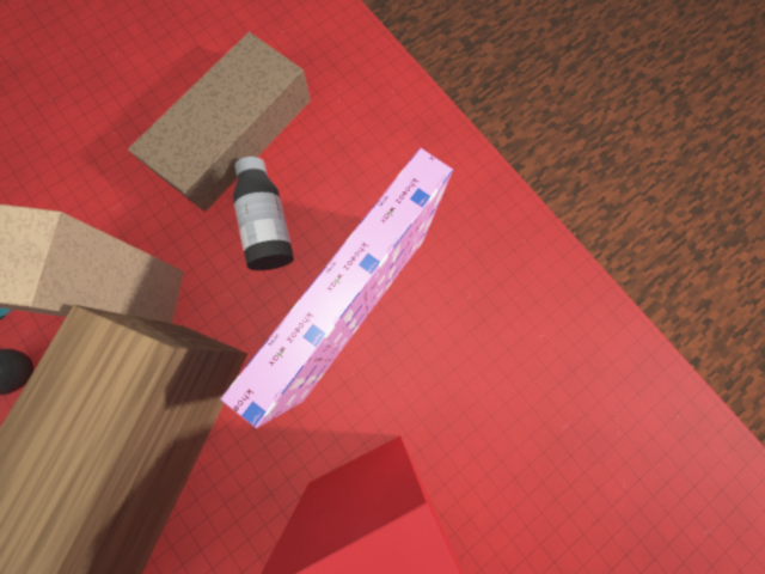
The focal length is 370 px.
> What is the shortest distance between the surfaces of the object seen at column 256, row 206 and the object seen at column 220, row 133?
5 mm
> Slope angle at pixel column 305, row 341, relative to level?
0°
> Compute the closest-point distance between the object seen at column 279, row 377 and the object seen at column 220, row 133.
179 mm
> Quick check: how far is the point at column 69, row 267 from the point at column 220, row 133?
193 mm
